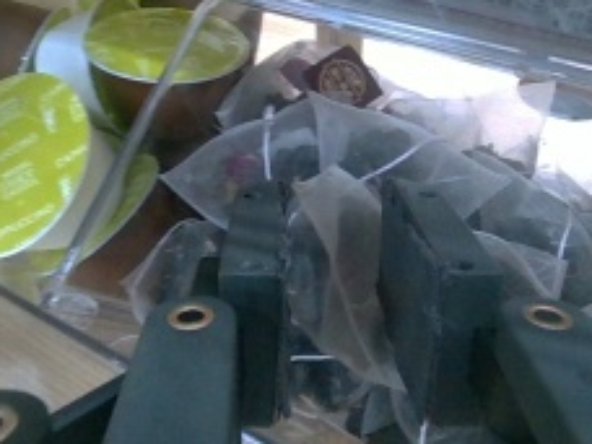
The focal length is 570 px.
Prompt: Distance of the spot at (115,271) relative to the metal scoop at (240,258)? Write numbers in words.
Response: can't see any metal scoop

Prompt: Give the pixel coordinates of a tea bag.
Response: (349,273)

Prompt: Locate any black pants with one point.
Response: can't see any black pants

